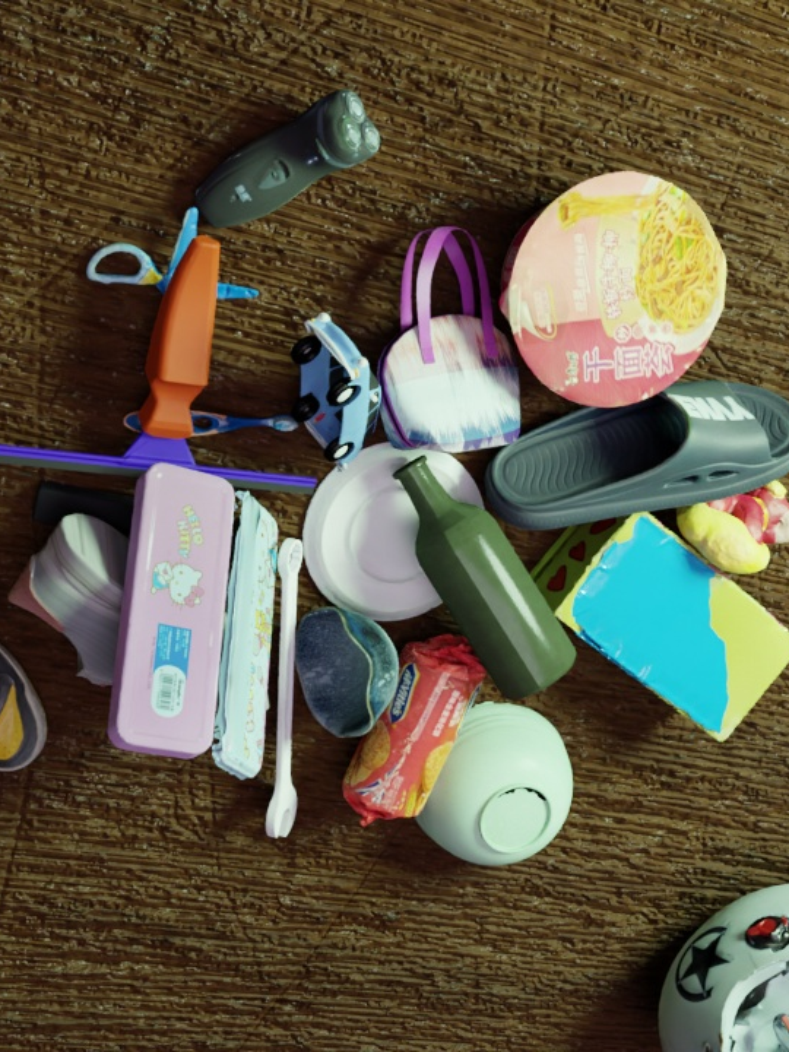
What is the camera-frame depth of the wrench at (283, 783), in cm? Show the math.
Opposite edges: (294, 539), (279, 838)
Real size across the line of sight ≈ 24.6 cm
Size in pixels = sqrt((294 - 279)^2 + (838 - 539)^2) = 299 px
Focal length ≈ 1340 px
Depth = focal length * real size / size in pixels = 1340 * 24.6 / 299 = 110.2 cm
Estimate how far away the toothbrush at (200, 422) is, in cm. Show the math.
Opposite edges: (123, 423), (300, 423)
Real size across the line of sight ≈ 13.6 cm
Size in pixels = 300 - 123 = 177 px
Depth = focal length * real size / size in pixels = 1340 * 13.6 / 177 = 103.0 cm
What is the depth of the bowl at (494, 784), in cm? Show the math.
Opposite edges: (537, 712), (465, 861)
Real size across the line of sight ≈ 14.5 cm
Size in pixels = sqrt((537 - 465)^2 + (861 - 712)^2) = 165 px
Depth = focal length * real size / size in pixels = 1340 * 14.5 / 165 = 117.8 cm
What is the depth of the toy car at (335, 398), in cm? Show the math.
Opposite edges: (328, 314), (328, 459)
Real size across the line of sight ≈ 10.8 cm
Size in pixels = 459 - 314 = 145 px
Depth = focal length * real size / size in pixels = 1340 * 10.8 / 145 = 99.8 cm
